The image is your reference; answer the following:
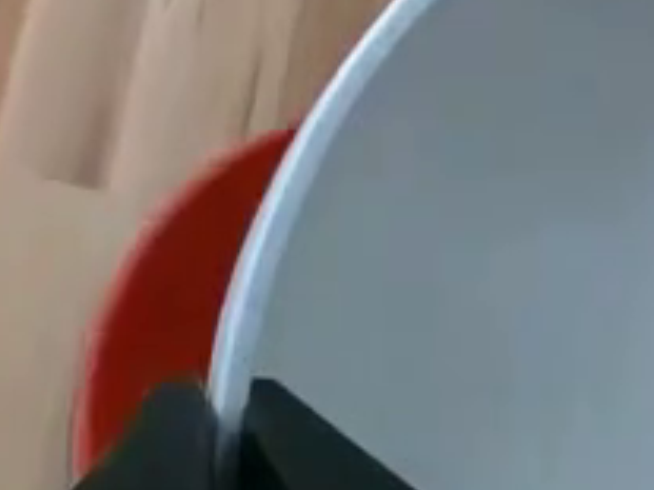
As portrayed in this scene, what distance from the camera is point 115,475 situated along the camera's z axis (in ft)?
0.26

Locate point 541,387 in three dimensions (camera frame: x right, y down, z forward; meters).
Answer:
(0.028, 0.019, 0.145)

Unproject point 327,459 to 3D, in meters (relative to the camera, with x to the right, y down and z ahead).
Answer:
(0.000, 0.018, 0.085)

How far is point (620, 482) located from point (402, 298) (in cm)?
4.6

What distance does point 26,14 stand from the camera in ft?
1.22

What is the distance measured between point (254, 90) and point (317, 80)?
0.085 ft

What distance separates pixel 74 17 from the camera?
0.38 metres

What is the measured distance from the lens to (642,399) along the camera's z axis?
15.3cm

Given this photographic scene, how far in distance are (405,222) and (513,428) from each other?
3.5 cm

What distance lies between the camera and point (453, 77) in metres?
0.12

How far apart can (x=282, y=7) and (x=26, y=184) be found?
0.12 m

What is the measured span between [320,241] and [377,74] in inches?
0.78

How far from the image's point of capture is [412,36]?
4.52 inches

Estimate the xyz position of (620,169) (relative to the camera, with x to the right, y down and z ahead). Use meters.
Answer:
(0.038, -0.010, 0.146)

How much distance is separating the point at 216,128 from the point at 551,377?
0.836 ft

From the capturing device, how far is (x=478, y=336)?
138 mm

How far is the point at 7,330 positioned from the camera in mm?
338

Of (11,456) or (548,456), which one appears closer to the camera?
(548,456)

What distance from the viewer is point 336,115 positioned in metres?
0.10
